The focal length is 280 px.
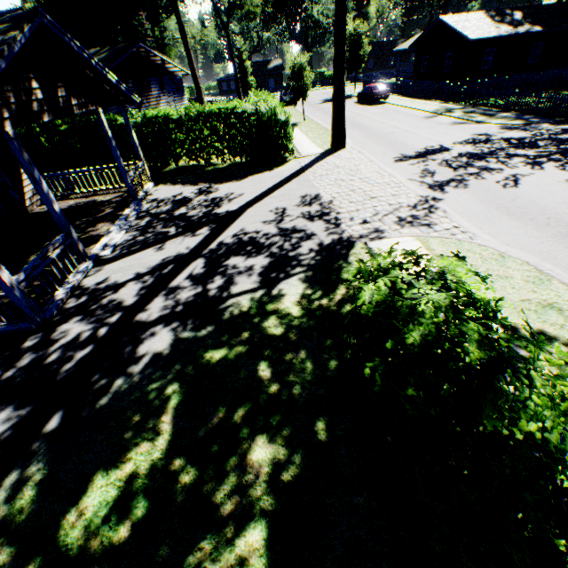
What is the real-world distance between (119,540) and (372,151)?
17234 millimetres

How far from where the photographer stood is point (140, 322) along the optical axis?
6234 mm

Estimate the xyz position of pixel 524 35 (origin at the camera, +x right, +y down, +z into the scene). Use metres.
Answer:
(23.54, -24.41, 27.84)

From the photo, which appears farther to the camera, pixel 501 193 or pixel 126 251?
pixel 501 193

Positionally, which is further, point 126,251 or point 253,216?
point 253,216

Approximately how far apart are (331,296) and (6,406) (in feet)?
20.5

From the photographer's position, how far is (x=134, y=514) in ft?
11.3

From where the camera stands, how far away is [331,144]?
651 inches

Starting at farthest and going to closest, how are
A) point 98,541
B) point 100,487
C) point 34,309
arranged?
point 34,309, point 100,487, point 98,541

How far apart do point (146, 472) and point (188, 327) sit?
271 centimetres

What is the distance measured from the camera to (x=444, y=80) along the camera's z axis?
3162 cm

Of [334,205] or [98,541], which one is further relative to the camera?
[334,205]

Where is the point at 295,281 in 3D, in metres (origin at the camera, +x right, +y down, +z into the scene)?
(0.27, -0.05, 6.86)

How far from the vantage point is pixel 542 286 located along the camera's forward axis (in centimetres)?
576

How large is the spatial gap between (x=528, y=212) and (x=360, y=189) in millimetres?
5247

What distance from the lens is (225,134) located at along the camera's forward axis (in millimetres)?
14992

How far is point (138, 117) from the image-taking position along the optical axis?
15.2 meters

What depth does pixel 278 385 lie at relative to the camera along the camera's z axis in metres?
4.66

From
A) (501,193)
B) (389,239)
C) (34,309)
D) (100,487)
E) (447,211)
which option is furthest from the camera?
(501,193)

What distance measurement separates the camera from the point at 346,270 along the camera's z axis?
7.03 metres

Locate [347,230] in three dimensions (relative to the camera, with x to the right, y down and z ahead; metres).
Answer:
(1.93, -1.64, 8.65)

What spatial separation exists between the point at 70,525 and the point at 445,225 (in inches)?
387

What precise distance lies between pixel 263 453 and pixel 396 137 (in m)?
19.3
